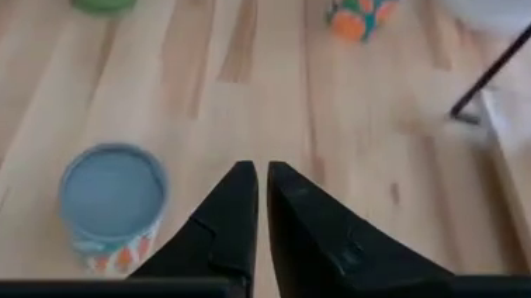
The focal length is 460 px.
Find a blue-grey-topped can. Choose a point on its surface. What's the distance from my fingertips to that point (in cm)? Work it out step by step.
Where the fingertips would meet: at (272, 188), depth ≈ 10.9 cm
Blue-grey-topped can: at (113, 190), depth ≈ 27.6 cm
Forward = object depth − fingertip depth = 27.6 − 10.9 = 16.7 cm
Right of the fingertips ≈ -7.9 cm
Down from the fingertips ≈ 3.0 cm
Total distance = √(forward² + right² + down²) = √(16.7² + (-7.9)² + 3.0²) = 18.7 cm
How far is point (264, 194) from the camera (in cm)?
32.7
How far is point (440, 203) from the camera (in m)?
0.380
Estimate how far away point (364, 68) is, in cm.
46.6
